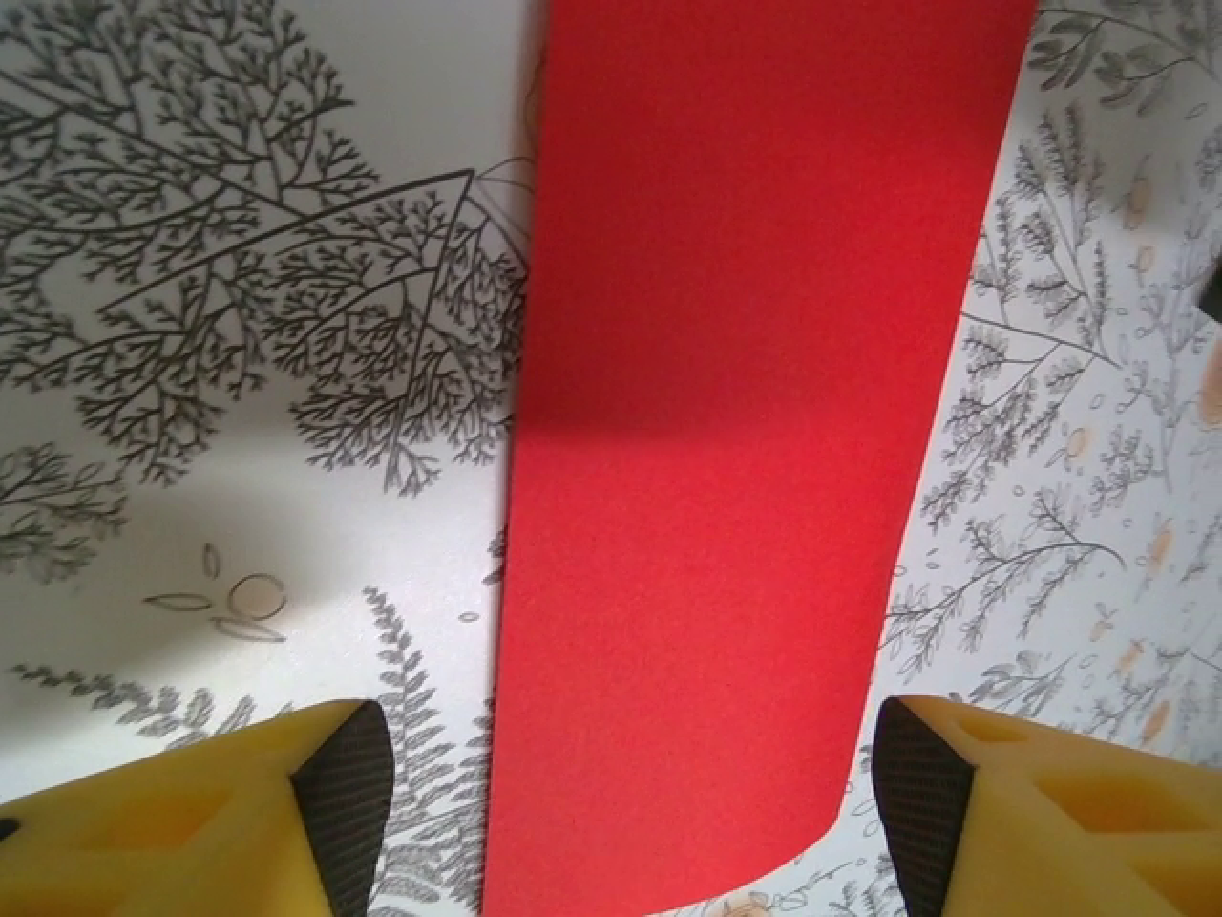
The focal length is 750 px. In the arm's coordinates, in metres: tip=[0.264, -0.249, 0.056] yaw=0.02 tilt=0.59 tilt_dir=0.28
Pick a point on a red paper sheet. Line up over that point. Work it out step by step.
Red paper sheet: at (766, 170)
Spot straight below the gripper: (497, 601)
Offset right in the picture ~ 0.054 m
Offset up in the picture ~ 0.070 m
Picture right, in the arm's axes = (cos(yaw), sin(yaw)) = (cos(0.02), sin(0.02)) = (1.000, 0.020)
Picture up, in the arm's axes = (-sin(yaw), cos(yaw)) = (-0.020, 1.000)
Move = offset right * picture right + offset up * picture up = 0.054 * (1.000, 0.020) + 0.070 * (-0.020, 1.000) = (0.053, 0.071) m
Goal = tip + move = (0.264, -0.249) + (0.053, 0.071) = (0.317, -0.178) m
Distance to move = sqrt(0.053**2 + 0.071**2) = 0.089 m
Lined up before moving (within 0.02 m)? 0.089 >= 0.02, so no
